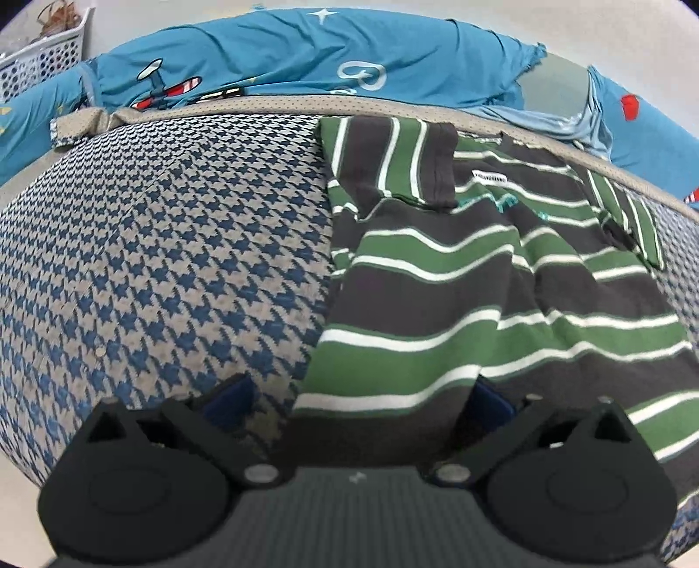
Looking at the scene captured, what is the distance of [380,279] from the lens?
18.1cm

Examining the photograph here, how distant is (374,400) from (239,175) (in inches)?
10.64

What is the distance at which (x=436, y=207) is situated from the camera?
0.26 m

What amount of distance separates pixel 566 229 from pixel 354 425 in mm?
280

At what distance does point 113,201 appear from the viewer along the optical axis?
0.879 ft

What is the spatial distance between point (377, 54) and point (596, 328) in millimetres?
462

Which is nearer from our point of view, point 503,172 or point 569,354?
point 569,354

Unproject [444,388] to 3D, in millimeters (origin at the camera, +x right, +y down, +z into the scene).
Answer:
(36, 36, 128)

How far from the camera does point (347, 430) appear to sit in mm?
120

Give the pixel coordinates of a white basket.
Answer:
[42, 57]

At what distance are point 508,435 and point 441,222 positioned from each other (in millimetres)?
200

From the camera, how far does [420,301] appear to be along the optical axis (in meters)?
0.17

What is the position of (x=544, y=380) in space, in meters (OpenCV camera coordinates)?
(0.101, 0.043, 0.152)

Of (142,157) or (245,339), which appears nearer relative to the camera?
(245,339)

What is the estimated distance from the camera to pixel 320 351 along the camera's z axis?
0.14 metres

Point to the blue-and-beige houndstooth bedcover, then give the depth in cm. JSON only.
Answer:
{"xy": [166, 261], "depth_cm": 21.3}

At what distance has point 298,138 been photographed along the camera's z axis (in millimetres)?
354

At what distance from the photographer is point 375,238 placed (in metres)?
0.21

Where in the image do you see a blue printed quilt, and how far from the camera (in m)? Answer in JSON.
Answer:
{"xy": [305, 57], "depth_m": 0.392}

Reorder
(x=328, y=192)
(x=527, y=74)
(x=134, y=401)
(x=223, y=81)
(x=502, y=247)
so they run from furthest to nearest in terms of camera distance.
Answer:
(x=223, y=81)
(x=527, y=74)
(x=328, y=192)
(x=502, y=247)
(x=134, y=401)
